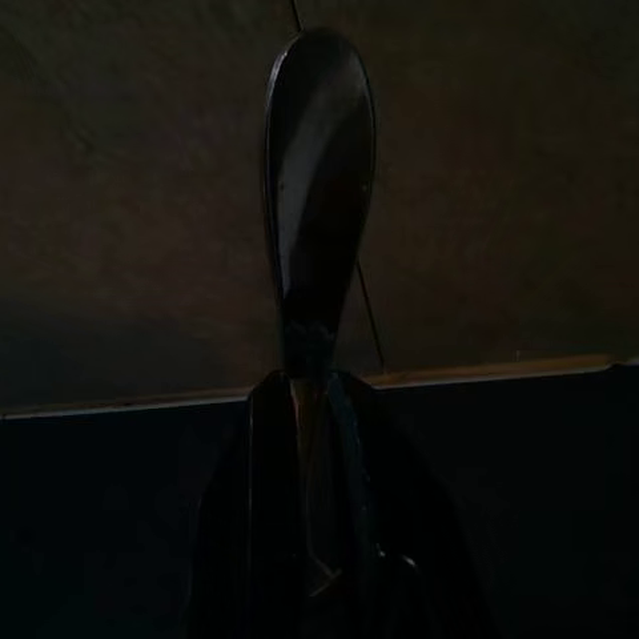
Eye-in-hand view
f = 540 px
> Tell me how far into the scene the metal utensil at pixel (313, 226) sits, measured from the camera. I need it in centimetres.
It's about 10.0 centimetres away.
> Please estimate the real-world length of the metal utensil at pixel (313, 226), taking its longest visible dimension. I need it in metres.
Best guess, 0.065 metres.
